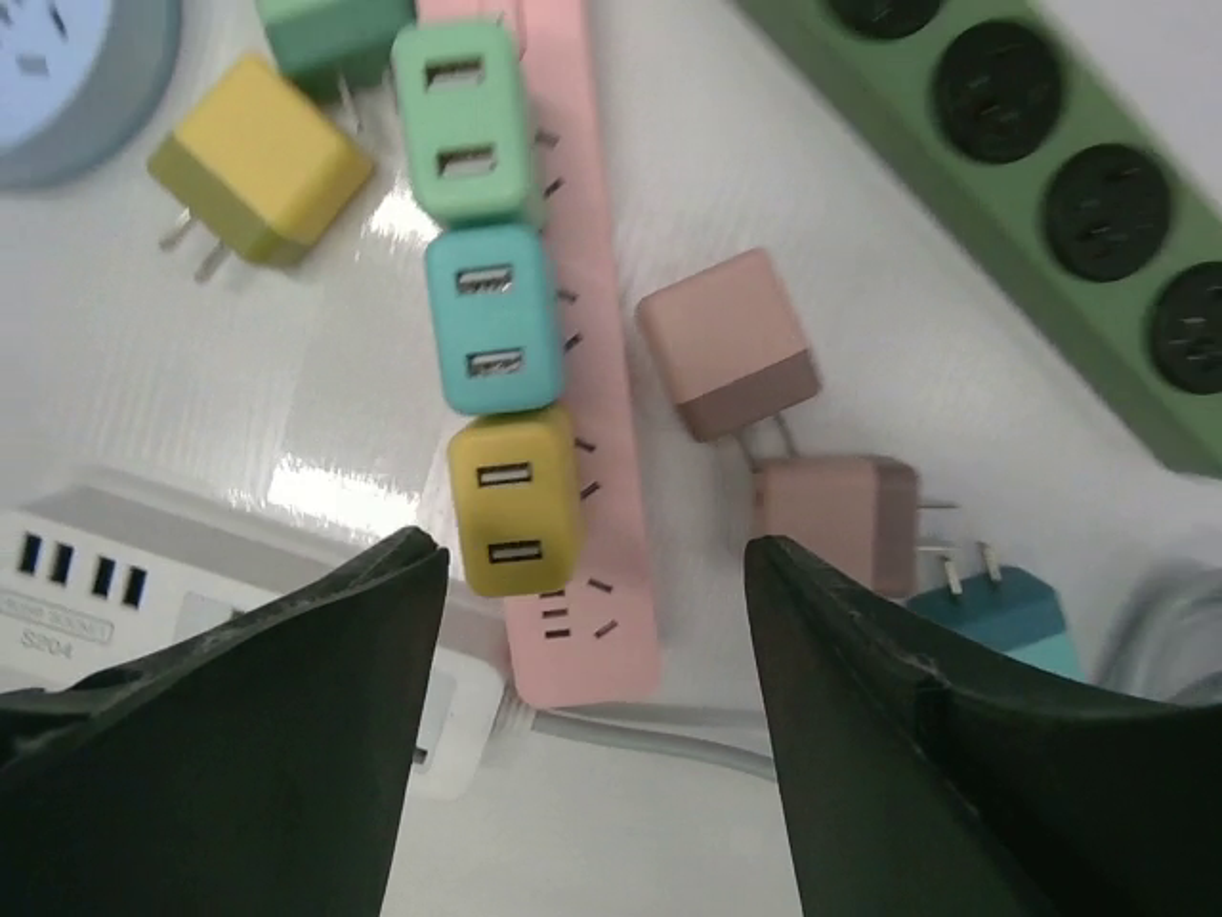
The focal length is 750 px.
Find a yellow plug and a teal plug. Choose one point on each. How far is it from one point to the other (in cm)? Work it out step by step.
Yellow plug: pixel (510, 459), depth ≈ 16.7 cm
Teal plug: pixel (464, 106), depth ≈ 15.5 cm
Offset in the image plane ≈ 7.4 cm
Depth offset = 16.7 - 15.5 = 1.2 cm
Total distance = sqrt(offset in the image plane^2 + depth offset^2) = sqrt(7.4^2 + 1.2^2) = 7.5 cm
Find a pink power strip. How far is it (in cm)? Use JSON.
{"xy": [583, 640], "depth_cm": 22.1}
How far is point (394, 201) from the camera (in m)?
0.23
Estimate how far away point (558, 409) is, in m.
0.19
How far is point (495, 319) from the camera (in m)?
0.16
